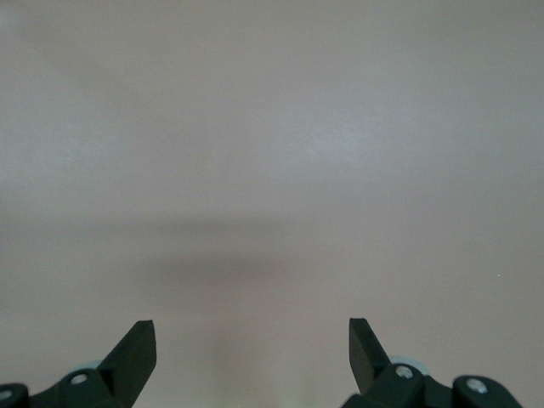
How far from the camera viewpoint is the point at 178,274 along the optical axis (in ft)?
2.225

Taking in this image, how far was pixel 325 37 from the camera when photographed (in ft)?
1.999

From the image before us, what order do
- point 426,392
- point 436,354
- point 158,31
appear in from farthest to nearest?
point 436,354 > point 158,31 > point 426,392

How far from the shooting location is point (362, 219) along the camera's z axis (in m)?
0.644

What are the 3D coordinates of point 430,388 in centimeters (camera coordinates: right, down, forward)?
(4.9, 5.7, 10.1)

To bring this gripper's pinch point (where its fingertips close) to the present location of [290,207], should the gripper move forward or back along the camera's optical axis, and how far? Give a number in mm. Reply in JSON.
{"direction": "forward", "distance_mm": 486}

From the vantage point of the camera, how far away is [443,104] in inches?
24.05

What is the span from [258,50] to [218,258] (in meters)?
0.413

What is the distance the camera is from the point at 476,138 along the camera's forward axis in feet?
2.017

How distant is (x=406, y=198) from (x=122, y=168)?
56.5cm

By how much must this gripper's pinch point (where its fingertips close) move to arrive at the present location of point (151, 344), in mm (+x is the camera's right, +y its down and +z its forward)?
(-45, 4, -15)

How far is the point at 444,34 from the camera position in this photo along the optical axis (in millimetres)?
597

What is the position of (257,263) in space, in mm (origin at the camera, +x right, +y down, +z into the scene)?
(-34, 118, 667)

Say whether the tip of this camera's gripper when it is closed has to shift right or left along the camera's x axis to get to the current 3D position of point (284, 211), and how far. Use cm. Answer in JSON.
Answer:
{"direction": "right", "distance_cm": 3.1}

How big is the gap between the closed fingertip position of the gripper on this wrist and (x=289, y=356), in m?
0.582

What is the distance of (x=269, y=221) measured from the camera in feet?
2.150

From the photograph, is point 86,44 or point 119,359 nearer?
point 119,359

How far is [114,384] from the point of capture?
115 mm

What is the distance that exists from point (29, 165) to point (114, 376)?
727mm

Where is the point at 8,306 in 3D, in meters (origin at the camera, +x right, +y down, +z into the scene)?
(-0.577, 0.219, 0.707)

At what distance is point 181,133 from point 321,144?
275mm

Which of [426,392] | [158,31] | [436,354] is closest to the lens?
[426,392]

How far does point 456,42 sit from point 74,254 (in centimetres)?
85.9

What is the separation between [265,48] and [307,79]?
97 millimetres

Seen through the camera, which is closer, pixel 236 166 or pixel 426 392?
pixel 426 392

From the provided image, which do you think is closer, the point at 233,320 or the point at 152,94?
the point at 152,94

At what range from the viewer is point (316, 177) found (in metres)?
0.640
